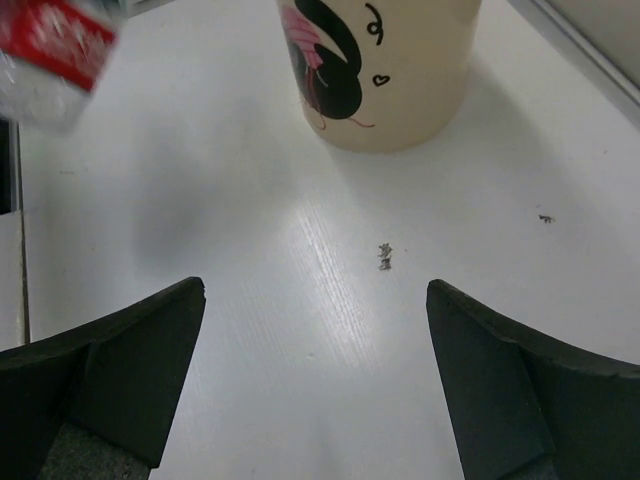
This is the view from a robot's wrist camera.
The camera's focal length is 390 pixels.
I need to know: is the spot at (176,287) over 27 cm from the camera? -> No.
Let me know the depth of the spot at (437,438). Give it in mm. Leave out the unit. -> 331
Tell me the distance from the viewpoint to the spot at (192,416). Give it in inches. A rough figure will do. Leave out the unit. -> 14
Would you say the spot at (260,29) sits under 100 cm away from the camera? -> Yes.
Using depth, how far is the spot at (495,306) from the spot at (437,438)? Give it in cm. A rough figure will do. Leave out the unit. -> 13
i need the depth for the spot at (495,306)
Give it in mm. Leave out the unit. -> 369
